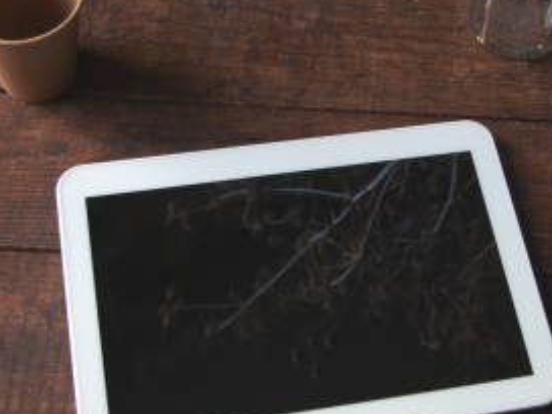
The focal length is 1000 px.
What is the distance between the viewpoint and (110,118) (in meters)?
0.82

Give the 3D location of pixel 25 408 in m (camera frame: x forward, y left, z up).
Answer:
(0.72, 0.17, -0.14)

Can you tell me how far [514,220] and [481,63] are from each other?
0.15 metres

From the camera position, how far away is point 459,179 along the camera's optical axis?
2.59 ft

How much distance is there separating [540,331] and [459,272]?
7 centimetres

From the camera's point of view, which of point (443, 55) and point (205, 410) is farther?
point (443, 55)

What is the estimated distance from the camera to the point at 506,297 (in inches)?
29.5

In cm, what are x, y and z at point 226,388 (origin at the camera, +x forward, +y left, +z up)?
(72, 3, -13)

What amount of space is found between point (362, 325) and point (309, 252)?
7 cm

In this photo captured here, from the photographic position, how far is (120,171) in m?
0.79

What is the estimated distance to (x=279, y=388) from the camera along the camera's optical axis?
72cm

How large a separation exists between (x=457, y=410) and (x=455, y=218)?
0.15 meters

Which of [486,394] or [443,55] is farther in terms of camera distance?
[443,55]

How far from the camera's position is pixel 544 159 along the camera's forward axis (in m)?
0.81

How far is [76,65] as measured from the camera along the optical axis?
0.82 meters

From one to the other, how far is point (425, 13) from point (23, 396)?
456 mm

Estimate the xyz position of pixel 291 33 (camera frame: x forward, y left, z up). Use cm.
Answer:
(85, -1, 15)

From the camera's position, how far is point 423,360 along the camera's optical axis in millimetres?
726

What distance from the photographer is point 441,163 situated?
797 mm

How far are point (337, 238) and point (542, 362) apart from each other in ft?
0.58
